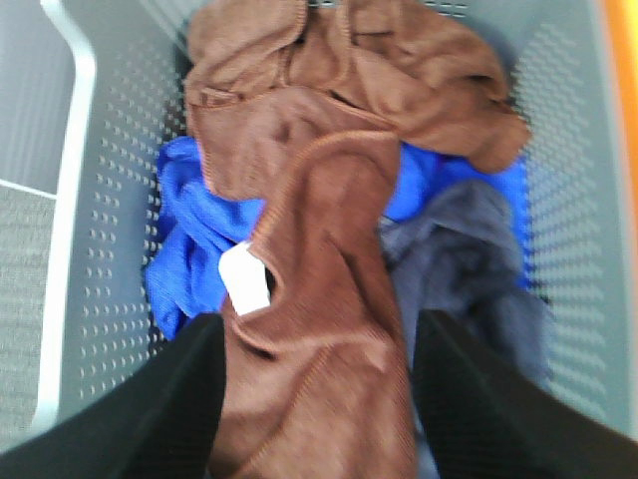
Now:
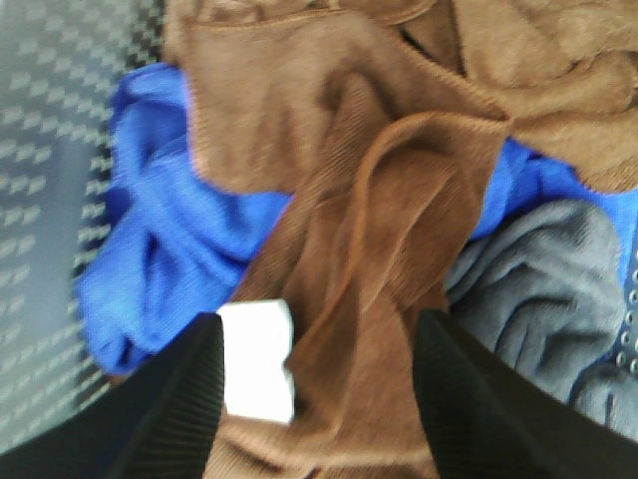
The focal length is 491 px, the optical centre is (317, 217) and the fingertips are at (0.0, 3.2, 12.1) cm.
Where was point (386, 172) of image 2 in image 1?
[318, 169]
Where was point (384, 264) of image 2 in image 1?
[323, 223]
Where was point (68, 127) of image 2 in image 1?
[133, 172]
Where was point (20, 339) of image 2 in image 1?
[111, 313]
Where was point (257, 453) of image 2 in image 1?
[257, 345]
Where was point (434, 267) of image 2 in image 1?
[362, 225]
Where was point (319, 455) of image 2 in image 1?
[293, 341]
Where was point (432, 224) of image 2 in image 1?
[356, 198]
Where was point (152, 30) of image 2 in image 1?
[177, 119]
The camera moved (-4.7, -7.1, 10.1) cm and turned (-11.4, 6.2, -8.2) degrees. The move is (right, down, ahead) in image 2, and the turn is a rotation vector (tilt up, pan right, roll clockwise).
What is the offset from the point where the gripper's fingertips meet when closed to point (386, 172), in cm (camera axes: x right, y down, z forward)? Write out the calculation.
In image 1: (318, 169)
Lens distortion: small
Without the rotation = (318, 169) rotated by (11.4, -6.2, 8.2) degrees = (278, 64)
Disparity in x = 278 - 386 = -108 px
Pixels from centre = 278 - 317 = -39 px
Depth = (focal length * move right - pixels from centre * move ahead) / disparity = (491 * (-4.7) - (-39) * 10.1) / (-108) = (-2307.7 - (-393.9)) / (-108) = -1913.8 / (-108) = 17.7 cm
Right of the camera = (x - centre x) * depth / focal length = (386 - 317) * 17.7 / 491 = 2.5 cm
Down from the camera = (y - centre y) * depth / focal length = (172 - 217) * 17.7 / 491 = -1.6 cm
From the fingertips = (right, down, depth) - fingertips = (2.5, -1.6, 17.7) - (0.0, 3.2, 12.1) = (2.5, -4.8, 5.6) cm
Between the fingers? no
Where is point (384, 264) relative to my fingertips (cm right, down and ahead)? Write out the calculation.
In image 1: (323, 223)
Lens distortion: small
Without the rotation = (323, 223) rotated by (11.4, -6.2, 8.2) degrees = (276, 121)
Disparity in y = 121 - 264 = -143 px
Pixels from centre = 121 - 217 = -96 px
Depth = (focal length * move down - pixels from centre * move ahead) / disparity = (491 * (-7.1) - (-96) * 10.1) / (-143) = (-3486.1 - (-969.6)) / (-143) = -2516.5 / (-143) = 17.6 cm
Right of the camera = (x - centre x) * depth / focal length = (384 - 317) * 17.6 / 491 = 2.4 cm
Down from the camera = (y - centre y) * depth / focal length = (264 - 217) * 17.6 / 491 = 1.7 cm
From the fingertips = (right, down, depth) - fingertips = (2.4, 1.7, 17.6) - (0.0, 3.2, 12.1) = (2.4, -1.5, 5.5) cm
Between the fingers? no
